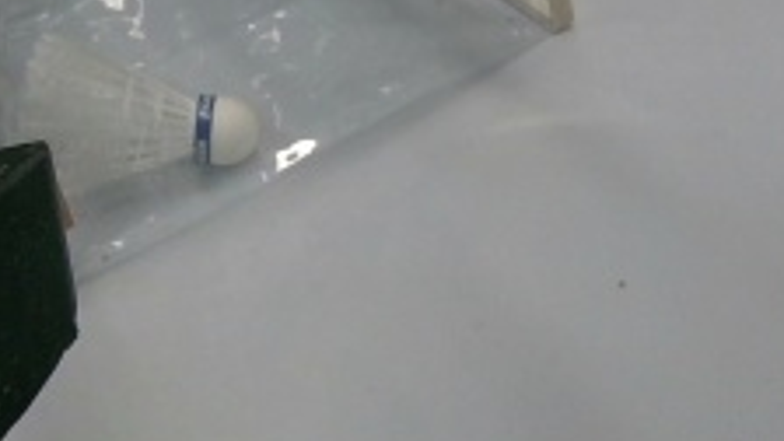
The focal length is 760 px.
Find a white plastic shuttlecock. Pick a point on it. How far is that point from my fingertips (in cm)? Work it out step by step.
Where the fingertips would meet: at (451, 226), depth ~ 11.2 cm
White plastic shuttlecock: at (120, 124), depth ~ 27.5 cm
Forward = object depth - fingertip depth = 27.5 - 11.2 = 16.3 cm
Right of the fingertips ~ -10.6 cm
Down from the fingertips ~ -2.7 cm
Distance = sqrt(forward**2 + right**2 + down**2) = sqrt(16.3**2 + (-10.6)**2 + (-2.7)**2) = 19.6 cm
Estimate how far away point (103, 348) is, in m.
0.249
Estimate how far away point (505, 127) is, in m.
0.296
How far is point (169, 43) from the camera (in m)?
0.364
